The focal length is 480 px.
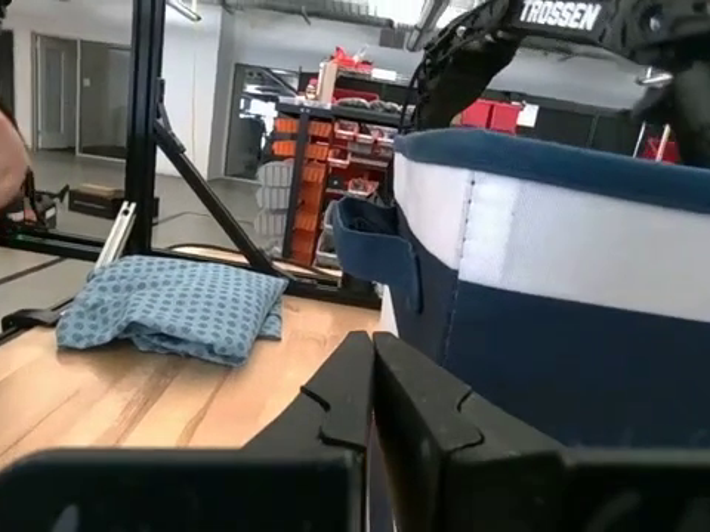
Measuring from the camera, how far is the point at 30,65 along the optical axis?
4184 millimetres

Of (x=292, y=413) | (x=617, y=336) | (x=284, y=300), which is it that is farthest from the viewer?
(x=284, y=300)

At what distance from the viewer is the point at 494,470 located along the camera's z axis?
4.7 cm

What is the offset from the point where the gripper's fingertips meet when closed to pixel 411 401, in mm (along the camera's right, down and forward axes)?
(6, 1, -37)

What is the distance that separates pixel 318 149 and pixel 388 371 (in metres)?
2.437

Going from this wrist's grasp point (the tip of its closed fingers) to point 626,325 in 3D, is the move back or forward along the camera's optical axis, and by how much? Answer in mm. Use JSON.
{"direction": "forward", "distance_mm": 23}

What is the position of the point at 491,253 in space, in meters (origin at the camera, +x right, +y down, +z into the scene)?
(0.036, -0.003, 0.130)

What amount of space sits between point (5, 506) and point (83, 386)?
0.451 m

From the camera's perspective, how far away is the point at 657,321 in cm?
13.1

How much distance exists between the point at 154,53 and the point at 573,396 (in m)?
0.710

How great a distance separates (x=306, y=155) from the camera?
248.9 centimetres

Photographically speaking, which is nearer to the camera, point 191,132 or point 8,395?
point 8,395

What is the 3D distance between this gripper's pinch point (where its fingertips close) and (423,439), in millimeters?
43

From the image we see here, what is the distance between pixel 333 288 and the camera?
0.749 metres

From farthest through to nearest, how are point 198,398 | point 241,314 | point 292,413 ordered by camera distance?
point 241,314
point 198,398
point 292,413

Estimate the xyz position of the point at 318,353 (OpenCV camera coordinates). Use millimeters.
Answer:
(-43, 103, 559)

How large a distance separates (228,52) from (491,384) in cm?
489.9

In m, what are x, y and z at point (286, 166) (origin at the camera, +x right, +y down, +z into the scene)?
(-0.384, -0.551, 2.627)

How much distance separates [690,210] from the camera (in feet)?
0.395

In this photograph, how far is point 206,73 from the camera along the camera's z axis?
175.38 inches

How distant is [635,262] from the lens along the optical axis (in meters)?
0.126

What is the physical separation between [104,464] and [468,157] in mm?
113

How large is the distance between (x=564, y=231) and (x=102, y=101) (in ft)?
16.598

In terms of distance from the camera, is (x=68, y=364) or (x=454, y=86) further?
(x=454, y=86)

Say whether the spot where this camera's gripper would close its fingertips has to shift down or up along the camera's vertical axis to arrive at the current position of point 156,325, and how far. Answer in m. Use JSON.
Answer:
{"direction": "down", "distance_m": 0.041}

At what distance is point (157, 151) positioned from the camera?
0.744m

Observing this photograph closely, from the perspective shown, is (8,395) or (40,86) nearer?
(8,395)
